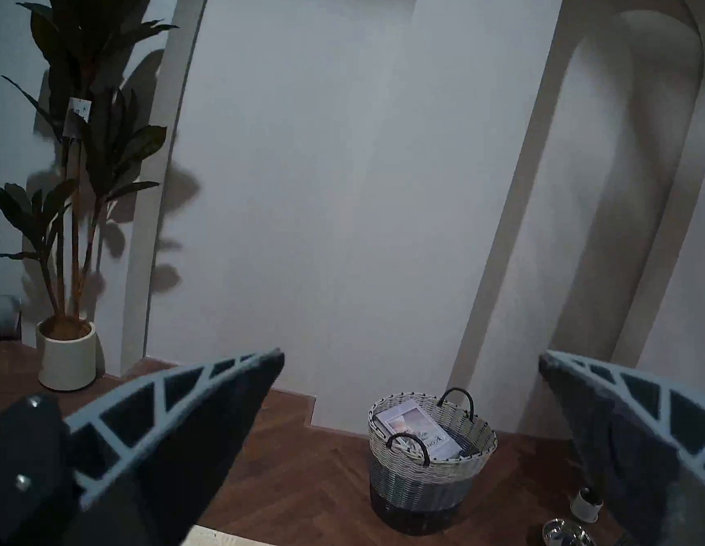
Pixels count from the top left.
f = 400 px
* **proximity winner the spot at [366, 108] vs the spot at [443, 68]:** spot at [443, 68]
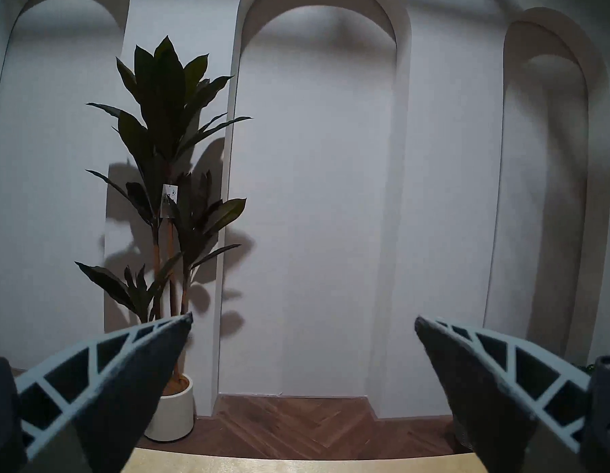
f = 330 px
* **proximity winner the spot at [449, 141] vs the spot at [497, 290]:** spot at [449, 141]
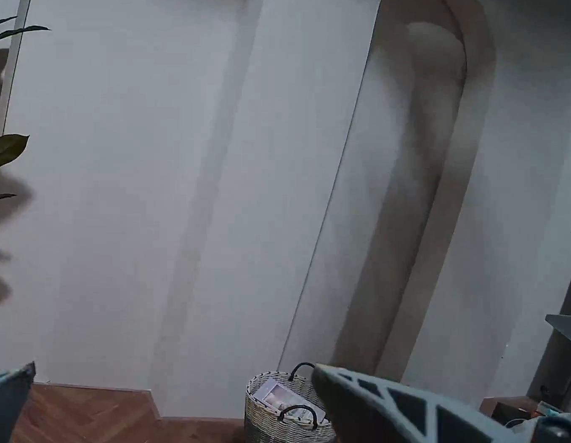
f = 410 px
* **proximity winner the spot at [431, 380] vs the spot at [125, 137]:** spot at [125, 137]
